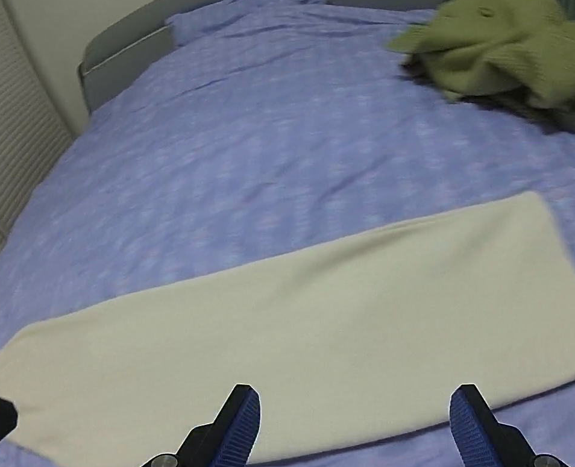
(1) Verify: the surface at x=501, y=7 has smaller depth from the camera than the surface at x=384, y=442. Yes or no?
Solution: no
(2) With the surface at x=124, y=308 as zero, what's the depth of the surface at x=458, y=74, in millimetres?
Solution: 111 millimetres
(3) Find the distance between the surface at x=222, y=32 and the camera. Use millimetres.
Solution: 1291 millimetres
(4) Looking at this photo, is the surface at x=129, y=374 farther from the camera than the surface at x=427, y=145? Yes or no?
Solution: no
